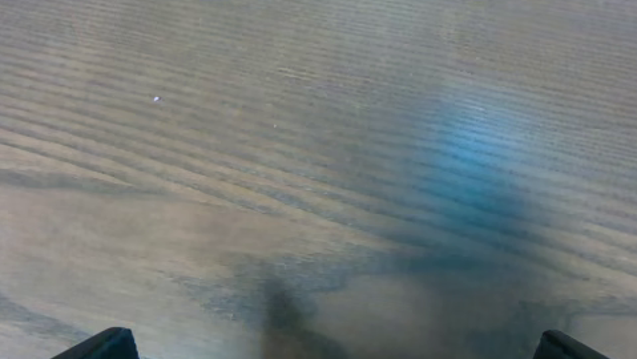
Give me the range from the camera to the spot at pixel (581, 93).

Around 8.4 inches.

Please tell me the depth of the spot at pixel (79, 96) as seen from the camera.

Its depth is about 8.8 inches.

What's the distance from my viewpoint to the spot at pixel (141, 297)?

Close to 6.9 inches.

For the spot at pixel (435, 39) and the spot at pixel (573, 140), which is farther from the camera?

The spot at pixel (435, 39) is deeper.

